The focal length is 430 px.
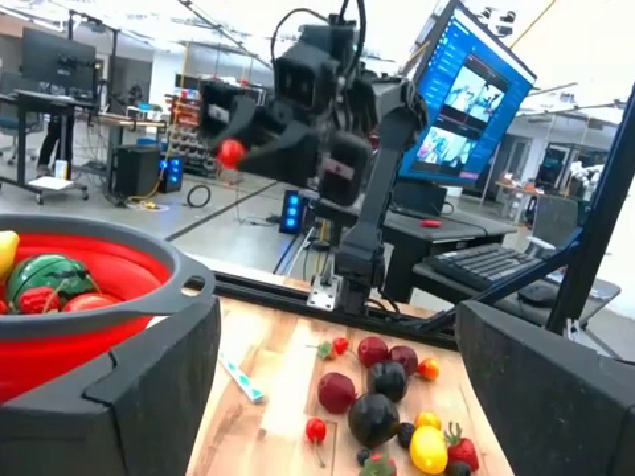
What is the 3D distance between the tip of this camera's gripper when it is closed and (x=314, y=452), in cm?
41.0

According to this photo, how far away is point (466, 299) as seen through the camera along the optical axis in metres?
0.915

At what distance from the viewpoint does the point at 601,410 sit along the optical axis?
6.3 centimetres

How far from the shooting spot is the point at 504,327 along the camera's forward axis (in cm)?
8.9

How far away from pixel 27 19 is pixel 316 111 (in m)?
5.681

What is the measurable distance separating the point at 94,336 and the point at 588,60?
17.184 ft

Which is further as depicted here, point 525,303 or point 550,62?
point 550,62

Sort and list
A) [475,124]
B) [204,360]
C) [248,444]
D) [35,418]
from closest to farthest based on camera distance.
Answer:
[35,418] < [204,360] < [248,444] < [475,124]

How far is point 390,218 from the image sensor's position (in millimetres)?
1131

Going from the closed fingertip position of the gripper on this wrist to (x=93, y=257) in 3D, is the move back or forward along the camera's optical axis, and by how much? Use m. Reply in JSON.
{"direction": "forward", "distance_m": 0.254}

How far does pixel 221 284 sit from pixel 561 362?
767 mm

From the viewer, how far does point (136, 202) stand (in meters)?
3.672

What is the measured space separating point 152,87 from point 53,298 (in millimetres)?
4890

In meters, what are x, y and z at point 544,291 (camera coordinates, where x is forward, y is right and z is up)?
(0.908, 0.474, -0.112)

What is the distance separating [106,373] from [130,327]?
0.694ft

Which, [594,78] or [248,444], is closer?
[248,444]

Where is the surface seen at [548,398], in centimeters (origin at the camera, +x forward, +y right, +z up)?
(7.4, 4.0, -2.8)

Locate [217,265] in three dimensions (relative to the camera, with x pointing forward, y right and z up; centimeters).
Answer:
(89.2, -21.0, -5.7)

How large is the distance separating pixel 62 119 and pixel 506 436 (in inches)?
166.17

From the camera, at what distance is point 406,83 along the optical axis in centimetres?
70.5

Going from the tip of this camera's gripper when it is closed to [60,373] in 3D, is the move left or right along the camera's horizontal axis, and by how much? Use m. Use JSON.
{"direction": "left", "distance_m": 0.152}

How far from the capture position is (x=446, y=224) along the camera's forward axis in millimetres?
1214

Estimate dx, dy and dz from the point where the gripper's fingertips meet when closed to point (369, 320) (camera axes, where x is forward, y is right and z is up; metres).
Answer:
(0.652, 0.086, -0.126)

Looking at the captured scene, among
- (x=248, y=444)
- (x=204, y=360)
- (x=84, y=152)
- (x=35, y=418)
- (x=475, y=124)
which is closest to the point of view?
(x=35, y=418)

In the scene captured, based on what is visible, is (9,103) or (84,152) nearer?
(9,103)

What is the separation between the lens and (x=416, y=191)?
4.241 feet

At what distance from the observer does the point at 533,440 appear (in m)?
0.079
